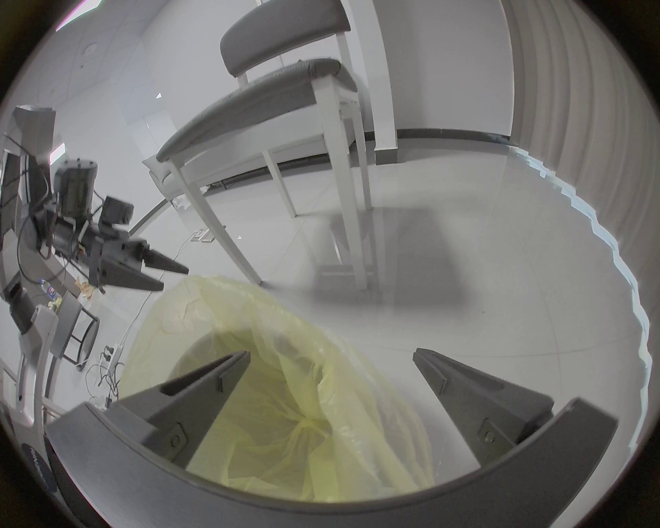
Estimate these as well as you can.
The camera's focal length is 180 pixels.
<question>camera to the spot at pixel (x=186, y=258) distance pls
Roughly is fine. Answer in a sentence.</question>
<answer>Looking through the camera, the spot at pixel (x=186, y=258) is about 80 centimeters away.</answer>
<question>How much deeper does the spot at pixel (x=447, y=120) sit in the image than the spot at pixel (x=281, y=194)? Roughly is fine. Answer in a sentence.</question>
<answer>The camera's distance to the spot at pixel (x=447, y=120) is greater than its distance to the spot at pixel (x=281, y=194) by 40 centimeters.</answer>
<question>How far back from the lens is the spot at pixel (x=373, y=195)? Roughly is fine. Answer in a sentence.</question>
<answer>The distance from the camera to the spot at pixel (x=373, y=195) is 75 centimeters.</answer>
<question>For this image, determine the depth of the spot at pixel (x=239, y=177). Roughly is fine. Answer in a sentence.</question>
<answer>Seen from the camera, the spot at pixel (x=239, y=177) lies at a depth of 156 centimeters.</answer>
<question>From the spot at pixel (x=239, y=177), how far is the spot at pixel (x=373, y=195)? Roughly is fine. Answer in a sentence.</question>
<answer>The vector from the spot at pixel (x=239, y=177) to the spot at pixel (x=373, y=195) has a length of 148 centimeters.</answer>
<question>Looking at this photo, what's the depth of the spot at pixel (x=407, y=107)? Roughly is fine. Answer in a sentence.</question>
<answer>Along the camera's viewing axis, the spot at pixel (x=407, y=107) is 114 centimeters out.</answer>
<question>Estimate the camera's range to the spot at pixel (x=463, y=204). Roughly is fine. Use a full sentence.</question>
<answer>The distance from the camera to the spot at pixel (x=463, y=204) comes out to 58 centimeters.</answer>
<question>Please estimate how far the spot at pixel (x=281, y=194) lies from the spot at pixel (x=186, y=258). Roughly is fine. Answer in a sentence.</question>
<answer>The actual distance between the spot at pixel (x=281, y=194) and the spot at pixel (x=186, y=258) is close to 64 centimeters.</answer>
